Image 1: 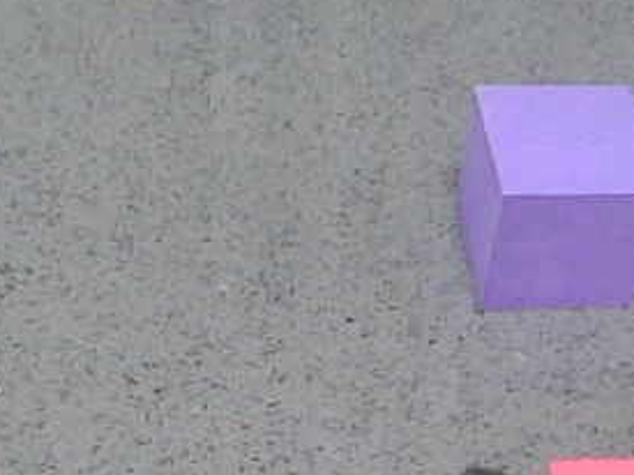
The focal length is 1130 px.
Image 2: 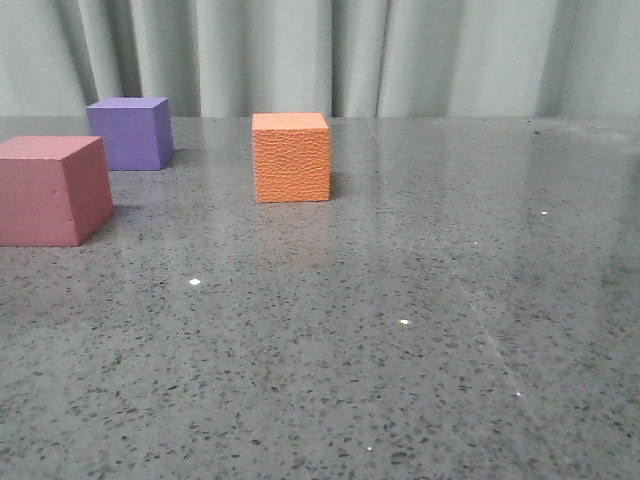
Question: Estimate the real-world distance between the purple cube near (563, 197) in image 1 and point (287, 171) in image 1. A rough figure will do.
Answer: 13 cm

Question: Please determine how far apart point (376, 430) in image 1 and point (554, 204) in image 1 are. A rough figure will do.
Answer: 10 cm

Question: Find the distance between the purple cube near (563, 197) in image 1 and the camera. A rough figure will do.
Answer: 38 cm

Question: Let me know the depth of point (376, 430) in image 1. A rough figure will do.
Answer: 38 cm

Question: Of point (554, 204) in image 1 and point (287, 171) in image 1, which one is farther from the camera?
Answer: Point (287, 171) in image 1

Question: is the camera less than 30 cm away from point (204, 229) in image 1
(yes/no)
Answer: No

